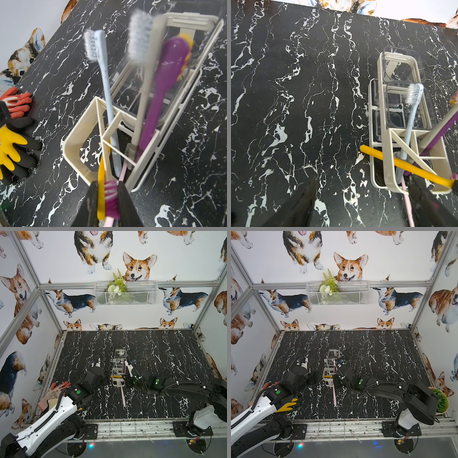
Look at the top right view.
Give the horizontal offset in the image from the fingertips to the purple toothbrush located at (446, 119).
4.2 in right.
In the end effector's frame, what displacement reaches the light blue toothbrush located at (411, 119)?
2.4 in right, then 0.0 in up, then 3.2 in forward.
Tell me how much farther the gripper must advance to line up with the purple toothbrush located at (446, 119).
About 3.2 in.
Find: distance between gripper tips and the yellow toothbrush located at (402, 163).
About 3.3 in.
